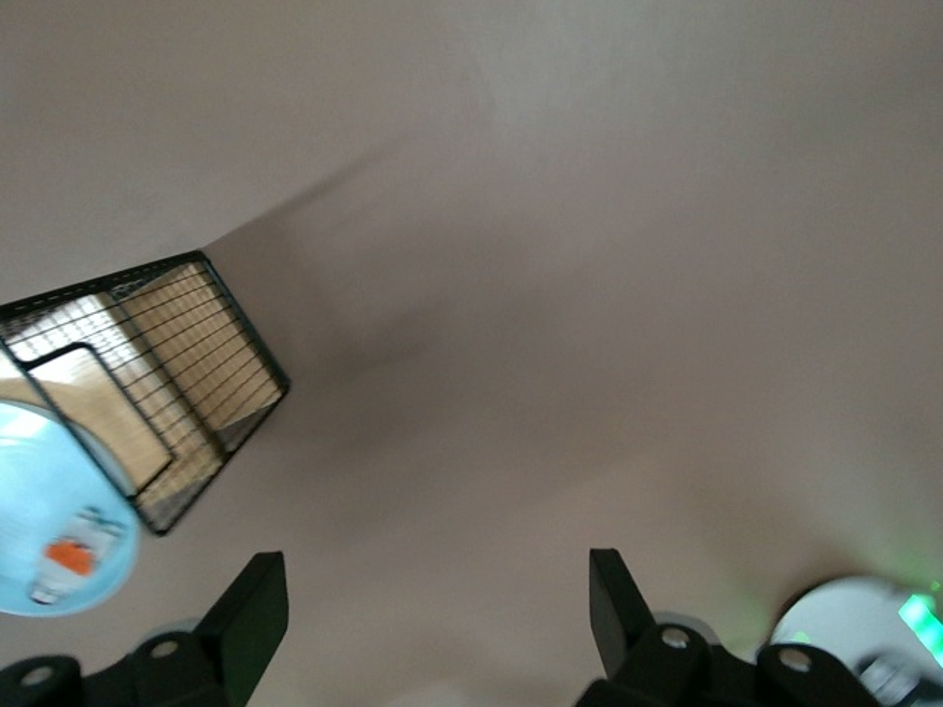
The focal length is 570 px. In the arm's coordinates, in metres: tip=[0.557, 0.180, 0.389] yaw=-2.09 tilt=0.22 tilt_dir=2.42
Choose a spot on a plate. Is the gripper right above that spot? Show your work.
Plate: pixel (50, 479)
Where the gripper would land: (477, 282)
Error right in the picture ≈ -0.312 m
Error up in the picture ≈ -0.109 m
Picture right, in the arm's axes = (cos(yaw), sin(yaw)) = (cos(-2.09), sin(-2.09)) = (-0.496, -0.868)
Picture up, in the arm's axes = (-sin(yaw), cos(yaw)) = (0.868, -0.496)
Move = error right · picture right + error up · picture up = -0.312 · (-0.496, -0.868) + (-0.109) · (0.868, -0.496) = (0.060, 0.325) m
Target = tip + move = (0.557, 0.180) + (0.060, 0.325) = (0.617, 0.505) m
Distance to move = √(0.060² + 0.325²) = 0.330 m
Lined up (within 0.02 m)? 0.330 ≥ 0.02, so no
